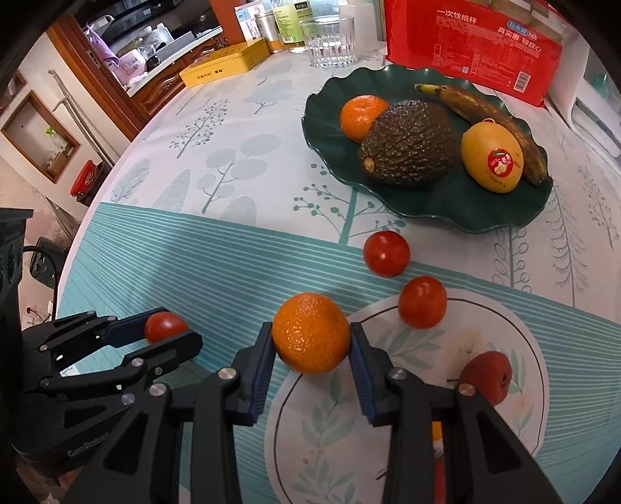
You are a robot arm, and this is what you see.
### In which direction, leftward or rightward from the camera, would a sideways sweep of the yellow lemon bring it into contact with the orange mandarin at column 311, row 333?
Leftward

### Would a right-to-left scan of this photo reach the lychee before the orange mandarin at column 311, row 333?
Yes

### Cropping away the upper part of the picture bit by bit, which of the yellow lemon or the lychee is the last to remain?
The lychee

